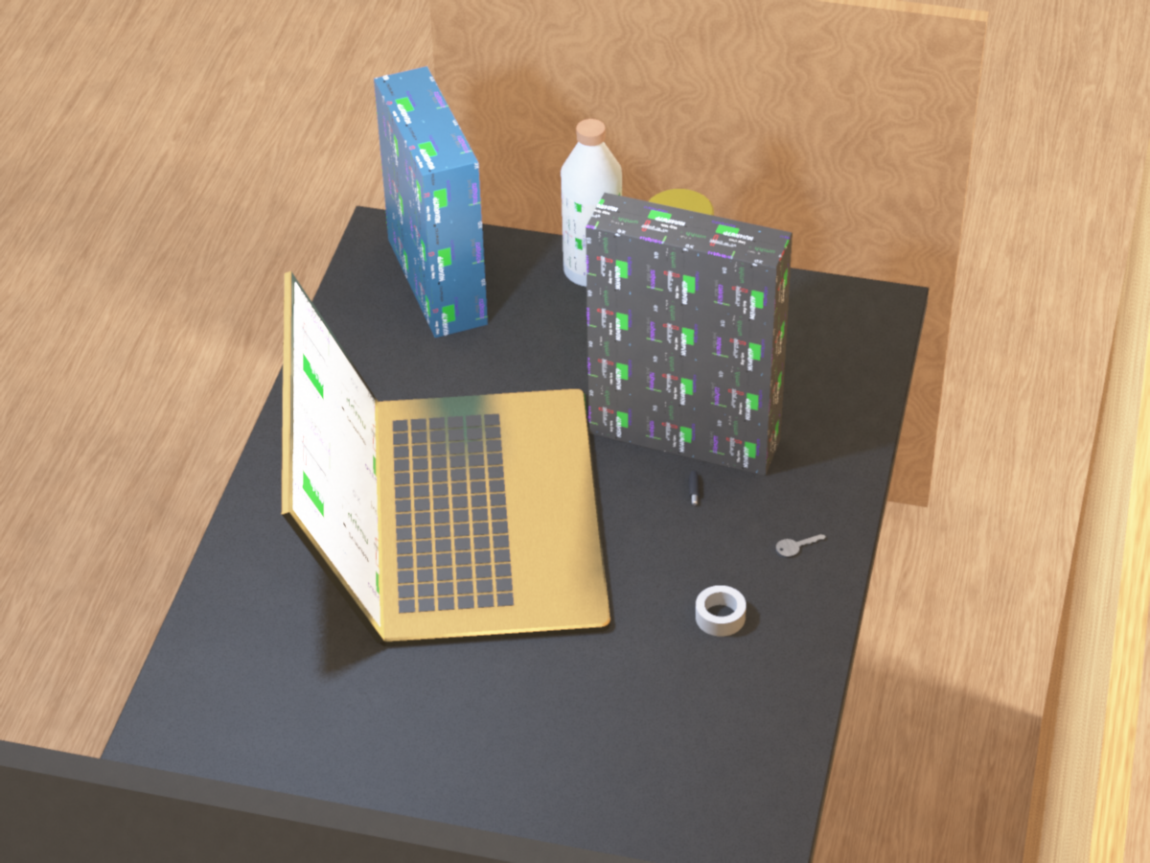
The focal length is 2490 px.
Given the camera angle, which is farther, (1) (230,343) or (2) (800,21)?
(1) (230,343)

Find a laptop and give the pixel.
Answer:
(439, 500)

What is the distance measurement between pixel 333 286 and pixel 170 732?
2.059 feet

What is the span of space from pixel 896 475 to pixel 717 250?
3.811 ft

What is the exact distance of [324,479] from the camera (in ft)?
7.719

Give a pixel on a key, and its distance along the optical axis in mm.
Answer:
(793,547), 2455 mm

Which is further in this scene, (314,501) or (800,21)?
(800,21)

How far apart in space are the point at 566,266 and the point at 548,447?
0.906 feet

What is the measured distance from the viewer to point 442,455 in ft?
8.335

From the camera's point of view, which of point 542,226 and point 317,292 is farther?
point 542,226

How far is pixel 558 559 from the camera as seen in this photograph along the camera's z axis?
7.998 ft

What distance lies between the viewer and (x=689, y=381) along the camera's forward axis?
2473 millimetres

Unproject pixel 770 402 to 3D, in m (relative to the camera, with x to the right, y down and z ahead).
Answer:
(0.194, -0.029, 2.463)

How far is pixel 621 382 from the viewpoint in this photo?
8.225ft

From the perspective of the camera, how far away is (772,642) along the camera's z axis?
7.788 feet

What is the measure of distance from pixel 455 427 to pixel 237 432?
43.16 inches

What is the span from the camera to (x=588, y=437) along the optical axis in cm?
255.7

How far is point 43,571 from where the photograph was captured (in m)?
3.417

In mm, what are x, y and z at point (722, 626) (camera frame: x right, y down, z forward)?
(140, 186, 2371)
